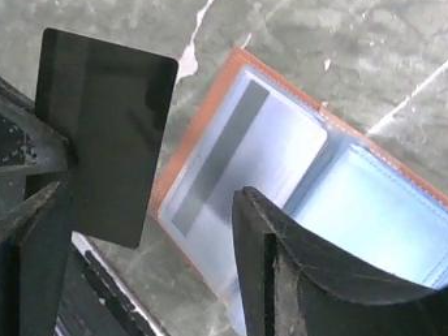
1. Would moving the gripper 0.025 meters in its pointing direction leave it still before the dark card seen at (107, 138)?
Yep
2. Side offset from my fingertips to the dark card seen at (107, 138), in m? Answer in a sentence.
I need to move sideways to line up with the dark card seen at (107, 138), and the move is 0.023 meters left.
